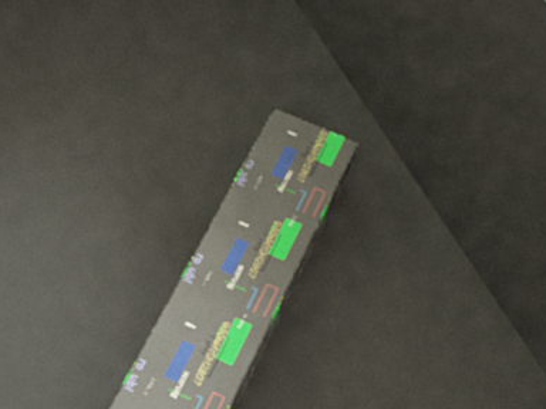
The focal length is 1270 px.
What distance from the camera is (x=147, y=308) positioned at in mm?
611

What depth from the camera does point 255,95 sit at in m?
0.693

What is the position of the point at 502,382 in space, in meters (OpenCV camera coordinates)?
(0.109, 0.085, 0.618)

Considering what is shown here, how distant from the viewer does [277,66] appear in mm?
706

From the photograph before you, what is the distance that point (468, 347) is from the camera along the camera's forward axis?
2.052 feet

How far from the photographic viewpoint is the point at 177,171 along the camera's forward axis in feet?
2.158

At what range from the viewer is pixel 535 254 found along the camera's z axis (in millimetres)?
597

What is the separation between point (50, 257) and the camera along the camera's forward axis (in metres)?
0.618

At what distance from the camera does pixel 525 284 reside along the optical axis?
613 millimetres

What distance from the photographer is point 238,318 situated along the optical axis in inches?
22.62
